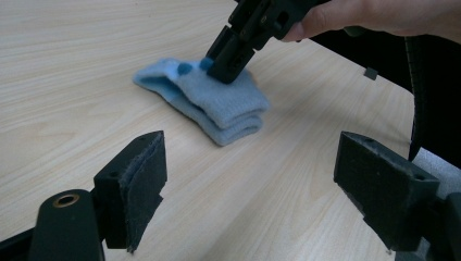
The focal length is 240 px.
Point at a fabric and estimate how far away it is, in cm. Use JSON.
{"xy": [226, 107], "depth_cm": 19.9}
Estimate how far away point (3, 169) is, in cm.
14.6
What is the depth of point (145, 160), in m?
0.077
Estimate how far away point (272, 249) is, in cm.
15.3
